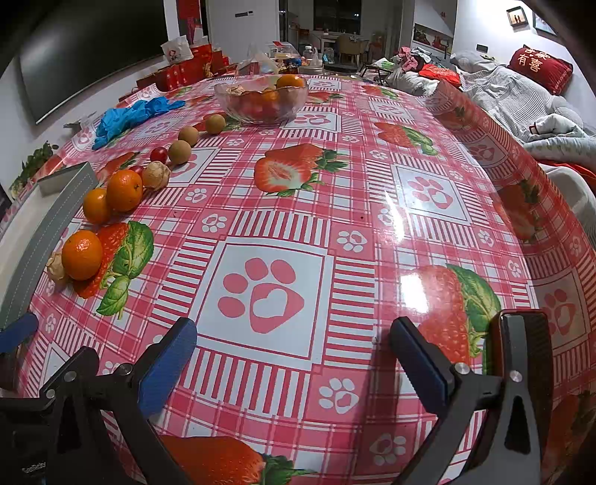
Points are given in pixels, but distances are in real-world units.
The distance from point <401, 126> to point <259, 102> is 204 millimetres.
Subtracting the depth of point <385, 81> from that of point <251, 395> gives -1541 millimetres.
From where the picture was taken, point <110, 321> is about 111 millimetres away.
